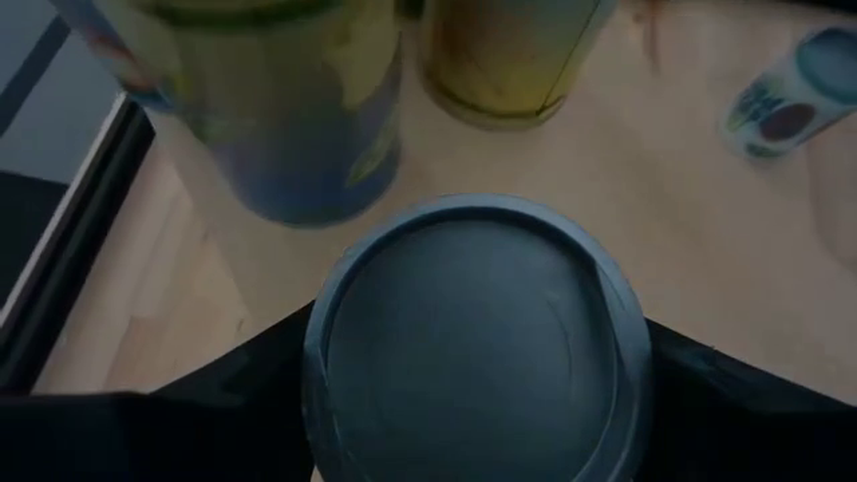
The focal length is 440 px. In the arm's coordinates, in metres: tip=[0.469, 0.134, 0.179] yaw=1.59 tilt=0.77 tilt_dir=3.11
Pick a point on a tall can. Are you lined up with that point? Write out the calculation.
Tall can: pixel (504, 47)
Spot straight below the gripper: (471, 321)
Gap right in the picture ≈ 0.012 m
Gap up in the picture ≈ 0.085 m
Picture right, in the arm's axes = (cos(yaw), sin(yaw)) = (cos(1.59), sin(1.59)) = (-0.019, 1.000)
Picture up, in the arm's axes = (-sin(yaw), cos(yaw)) = (-1.000, -0.019)
Move = gap right × picture right + gap up × picture up = 0.012 × (-0.019, 1.000) + 0.085 × (-1.000, -0.019) = (-0.085, 0.010) m
Target = tip + move = (0.469, 0.134) + (-0.085, 0.010) = (0.384, 0.144) m
Distance to move = √((-0.085)² + 0.010²) = 0.086 m
Lined up (within 0.02 m)? 0.086 ≥ 0.02, so no
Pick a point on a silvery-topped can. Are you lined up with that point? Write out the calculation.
Silvery-topped can: pixel (798, 98)
Spot straight below the gripper: (471, 321)
Gap right in the picture ≈ 0.251 m
Gap up in the picture ≈ 0.189 m
Picture right, in the arm's axes = (cos(yaw), sin(yaw)) = (cos(1.59), sin(1.59)) = (-0.019, 1.000)
Picture up, in the arm's axes = (-sin(yaw), cos(yaw)) = (-1.000, -0.019)
Move = gap right × picture right + gap up × picture up = 0.251 × (-0.019, 1.000) + 0.189 × (-1.000, -0.019) = (-0.194, 0.247) m
Target = tip + move = (0.469, 0.134) + (-0.194, 0.247) = (0.275, 0.381) m
Distance to move = √((-0.194)² + 0.247²) = 0.314 m
Lined up (within 0.02 m)? 0.314 ≥ 0.02, so no
